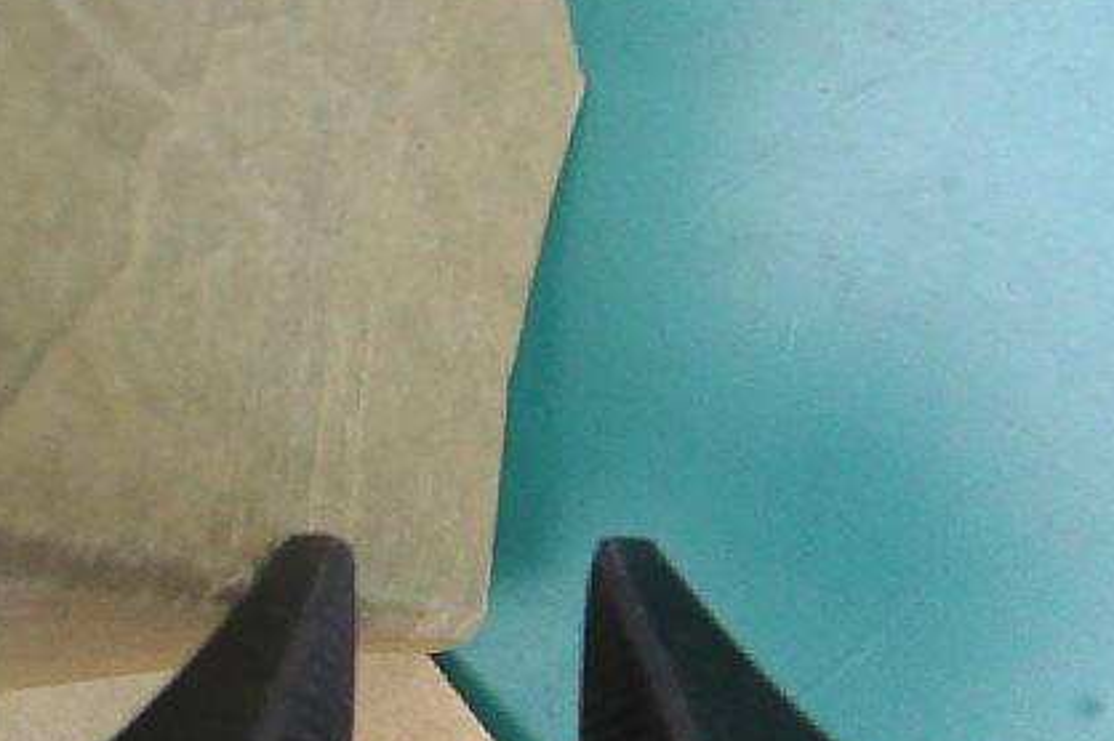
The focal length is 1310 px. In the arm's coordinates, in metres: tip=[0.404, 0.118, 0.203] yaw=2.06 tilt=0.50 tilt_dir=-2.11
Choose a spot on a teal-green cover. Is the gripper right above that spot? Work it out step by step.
Teal-green cover: pixel (936, 187)
Going straight down, the gripper lands at: (638, 505)
Gap right in the image ≈ 0.051 m
Gap up in the image ≈ 0.057 m
Image right, in the arm's axes = (cos(yaw), sin(yaw)) = (cos(2.06), sin(2.06)) = (-0.470, 0.883)
Image up, in the arm's axes = (-sin(yaw), cos(yaw)) = (-0.883, -0.470)
Move = gap right × image right + gap up × image up = 0.051 × (-0.470, 0.883) + 0.057 × (-0.883, -0.470) = (-0.074, 0.018) m
New position = tip + move = (0.404, 0.118) + (-0.074, 0.018) = (0.330, 0.136) m
Distance to move = √((-0.074)² + 0.018²) = 0.076 m
Lined up (within 0.02 m)? 0.076 ≥ 0.02, so no
